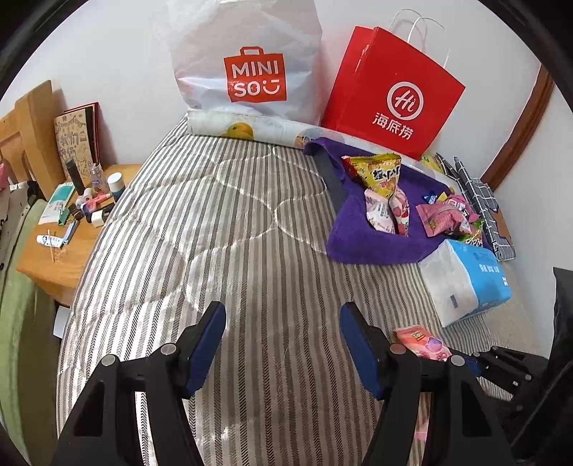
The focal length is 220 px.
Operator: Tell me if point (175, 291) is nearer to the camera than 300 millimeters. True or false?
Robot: True
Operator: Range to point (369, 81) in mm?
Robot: From the lens, point (369, 81) is about 286 millimeters away.
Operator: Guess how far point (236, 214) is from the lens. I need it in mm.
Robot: Point (236, 214) lies at roughly 216 millimeters from the camera.
